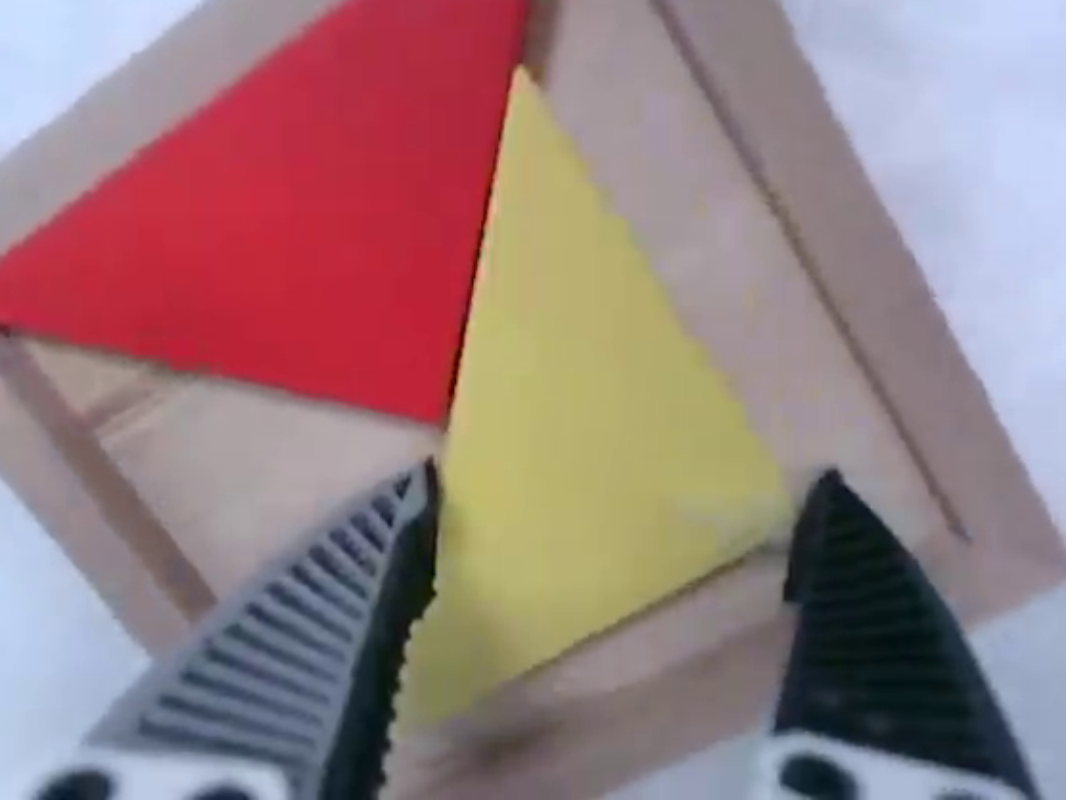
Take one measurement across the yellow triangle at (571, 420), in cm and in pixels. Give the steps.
Actual span ≈ 4.4 cm
Edge pixels: (454, 399), (773, 458)
Apparent span = √((773 − 454)² + (458 − 399)²) = 324 px
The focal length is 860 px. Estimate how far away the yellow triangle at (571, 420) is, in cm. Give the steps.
Distance = focal length × actual span / apparent span = 860 × 4.4 / 324 = 11.7 cm
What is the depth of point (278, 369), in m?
0.117
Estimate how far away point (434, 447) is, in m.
0.121
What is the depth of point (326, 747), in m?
0.078
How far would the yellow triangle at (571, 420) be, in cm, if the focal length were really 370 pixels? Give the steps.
Distance = focal length × actual span / apparent span = 370 × 4.4 / 324 = 5.0 cm
